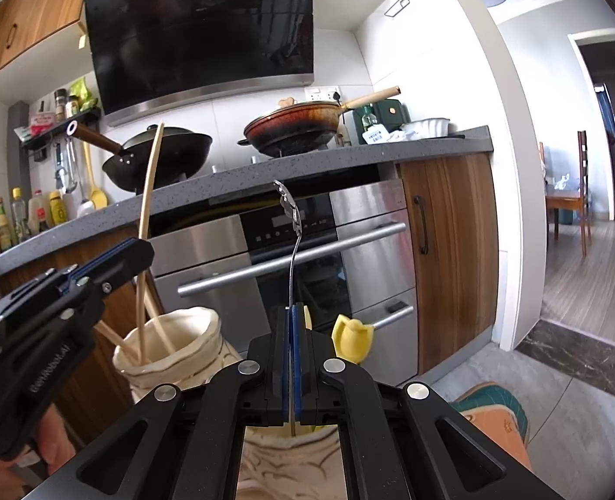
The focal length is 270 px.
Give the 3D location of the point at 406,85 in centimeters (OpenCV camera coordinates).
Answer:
(44.5, -71.9, 96.8)

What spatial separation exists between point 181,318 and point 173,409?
0.145 m

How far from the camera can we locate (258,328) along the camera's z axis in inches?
21.64

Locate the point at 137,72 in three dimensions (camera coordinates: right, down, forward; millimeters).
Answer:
(-631, -679, 699)

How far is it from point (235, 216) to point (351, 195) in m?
0.253

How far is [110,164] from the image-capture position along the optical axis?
567 millimetres

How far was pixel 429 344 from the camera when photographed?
0.744m

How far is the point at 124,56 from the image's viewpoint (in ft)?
2.045

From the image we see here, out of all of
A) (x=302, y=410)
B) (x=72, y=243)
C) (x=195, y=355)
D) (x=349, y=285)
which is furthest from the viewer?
(x=349, y=285)

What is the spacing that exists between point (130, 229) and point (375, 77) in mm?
1283

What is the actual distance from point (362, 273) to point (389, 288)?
0.311ft

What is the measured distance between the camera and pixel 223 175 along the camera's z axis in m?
0.456

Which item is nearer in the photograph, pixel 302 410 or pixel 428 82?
pixel 302 410

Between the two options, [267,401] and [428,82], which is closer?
[267,401]

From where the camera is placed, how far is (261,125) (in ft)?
2.342

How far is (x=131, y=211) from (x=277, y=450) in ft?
1.509

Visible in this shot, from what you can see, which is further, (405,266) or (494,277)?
(494,277)

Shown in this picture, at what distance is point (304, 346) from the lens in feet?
0.314

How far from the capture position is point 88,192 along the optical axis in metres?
0.801

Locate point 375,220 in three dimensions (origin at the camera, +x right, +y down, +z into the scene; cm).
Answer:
(15.8, -6.8, 60.5)

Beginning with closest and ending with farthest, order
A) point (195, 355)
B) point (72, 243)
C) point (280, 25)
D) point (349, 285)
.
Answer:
point (195, 355)
point (72, 243)
point (349, 285)
point (280, 25)

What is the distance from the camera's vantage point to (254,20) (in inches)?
29.07

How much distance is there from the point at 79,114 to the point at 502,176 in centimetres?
156.1
